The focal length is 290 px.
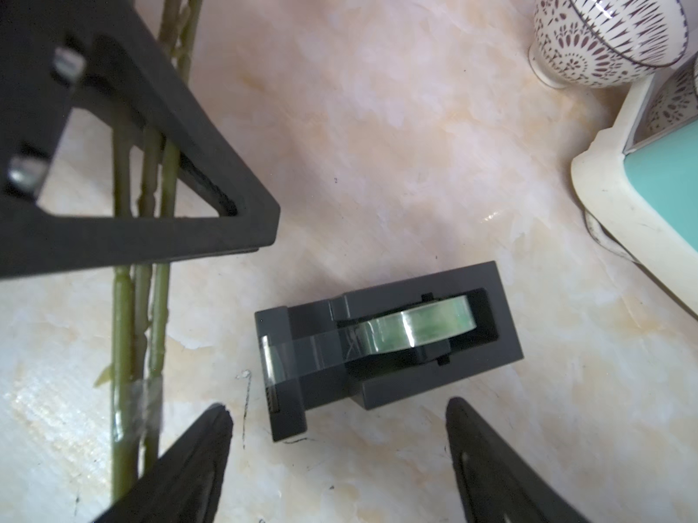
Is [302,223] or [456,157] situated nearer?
[302,223]

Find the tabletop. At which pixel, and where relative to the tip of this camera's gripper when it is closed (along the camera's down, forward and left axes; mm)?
(381,135), offset (-132, 111, -26)

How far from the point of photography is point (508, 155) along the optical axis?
0.775ft

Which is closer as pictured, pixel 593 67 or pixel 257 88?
pixel 257 88

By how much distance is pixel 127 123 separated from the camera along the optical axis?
7.9cm

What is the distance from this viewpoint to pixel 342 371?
0.447ft

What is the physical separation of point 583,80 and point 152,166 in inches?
11.77

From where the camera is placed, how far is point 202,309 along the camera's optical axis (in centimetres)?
15.6

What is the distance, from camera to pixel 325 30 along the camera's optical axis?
8.36 inches

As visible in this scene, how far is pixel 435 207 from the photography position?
0.209m

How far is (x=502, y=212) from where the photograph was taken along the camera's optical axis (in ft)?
0.734

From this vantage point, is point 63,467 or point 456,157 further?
point 456,157

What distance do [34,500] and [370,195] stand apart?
0.217 meters

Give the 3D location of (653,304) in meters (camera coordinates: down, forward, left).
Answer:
(0.032, 0.245, -0.242)

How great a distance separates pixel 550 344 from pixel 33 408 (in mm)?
295

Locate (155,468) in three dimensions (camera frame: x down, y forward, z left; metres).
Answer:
(0.045, 0.068, 0.045)

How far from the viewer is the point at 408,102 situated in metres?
0.220

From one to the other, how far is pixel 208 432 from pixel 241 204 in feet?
0.207
